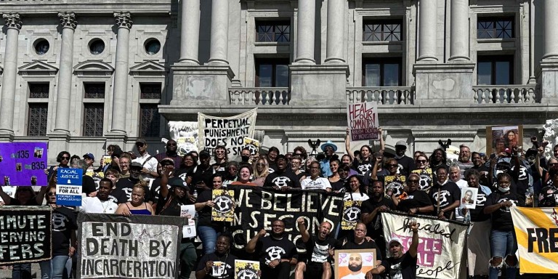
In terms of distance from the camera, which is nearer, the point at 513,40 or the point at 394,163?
the point at 394,163

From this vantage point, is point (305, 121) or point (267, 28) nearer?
point (305, 121)

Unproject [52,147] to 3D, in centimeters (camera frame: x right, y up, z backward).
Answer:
(-968, -37, -3546)

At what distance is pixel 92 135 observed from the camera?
36.3 meters

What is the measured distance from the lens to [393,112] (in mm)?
26851

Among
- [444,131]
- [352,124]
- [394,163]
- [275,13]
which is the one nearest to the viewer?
[394,163]

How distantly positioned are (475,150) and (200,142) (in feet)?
29.9

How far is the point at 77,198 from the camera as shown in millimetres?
13523

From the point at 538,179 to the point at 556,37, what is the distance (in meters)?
13.5

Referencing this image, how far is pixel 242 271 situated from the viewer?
12021 mm

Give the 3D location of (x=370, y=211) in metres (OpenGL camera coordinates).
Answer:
(1.55, -1.22, -13.68)

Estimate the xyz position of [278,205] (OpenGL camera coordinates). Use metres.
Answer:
(0.00, -1.14, -13.92)

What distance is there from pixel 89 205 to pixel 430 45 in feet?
57.7

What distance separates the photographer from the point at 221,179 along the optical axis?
1418 cm

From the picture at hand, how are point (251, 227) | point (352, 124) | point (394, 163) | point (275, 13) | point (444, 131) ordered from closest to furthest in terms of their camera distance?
point (251, 227), point (394, 163), point (352, 124), point (444, 131), point (275, 13)

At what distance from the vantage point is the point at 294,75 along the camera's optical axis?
28.5m

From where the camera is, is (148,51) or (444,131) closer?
(444,131)

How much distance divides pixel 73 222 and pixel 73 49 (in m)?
25.6

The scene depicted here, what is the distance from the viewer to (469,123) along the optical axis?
26.6 metres

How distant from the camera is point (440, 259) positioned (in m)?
13.3

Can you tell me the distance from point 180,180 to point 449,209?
4.74 metres

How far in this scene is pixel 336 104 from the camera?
27388 mm

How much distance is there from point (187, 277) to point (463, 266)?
15.1 feet
